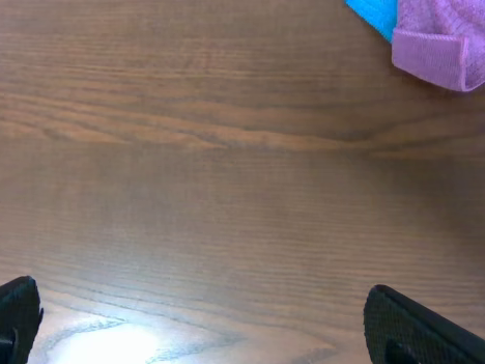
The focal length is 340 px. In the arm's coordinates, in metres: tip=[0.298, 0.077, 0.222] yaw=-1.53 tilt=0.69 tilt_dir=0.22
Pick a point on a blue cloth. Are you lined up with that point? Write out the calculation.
Blue cloth: pixel (381, 16)
Going straight down, the gripper lands at: (235, 281)
Error right in the image ~ 0.157 m
Error up in the image ~ 0.267 m
Image right, in the arm's axes = (cos(yaw), sin(yaw)) = (cos(-1.53), sin(-1.53)) = (0.041, -0.999)
Image up, in the arm's axes = (-sin(yaw), cos(yaw)) = (0.999, 0.041)
Move = error right * image right + error up * image up = 0.157 * (0.041, -0.999) + 0.267 * (0.999, 0.041) = (0.273, -0.146) m
Goal = tip + move = (0.298, 0.077) + (0.273, -0.146) = (0.571, -0.069) m
Distance to move = sqrt(0.273**2 + (-0.146)**2) = 0.310 m
Lined up (within 0.02 m)? 0.310 >= 0.02, so no
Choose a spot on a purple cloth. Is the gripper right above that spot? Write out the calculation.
Purple cloth: pixel (459, 37)
Going straight down, the gripper lands at: (235, 281)
Error right in the image ~ 0.207 m
Error up in the image ~ 0.214 m
Image right, in the arm's axes = (cos(yaw), sin(yaw)) = (cos(-1.53), sin(-1.53)) = (0.041, -0.999)
Image up, in the arm's axes = (-sin(yaw), cos(yaw)) = (0.999, 0.041)
Move = error right * image right + error up * image up = 0.207 * (0.041, -0.999) + 0.214 * (0.999, 0.041) = (0.222, -0.198) m
Goal = tip + move = (0.298, 0.077) + (0.222, -0.198) = (0.520, -0.121) m
Distance to move = sqrt(0.222**2 + (-0.198)**2) = 0.297 m
Lined up (within 0.02 m)? 0.297 >= 0.02, so no
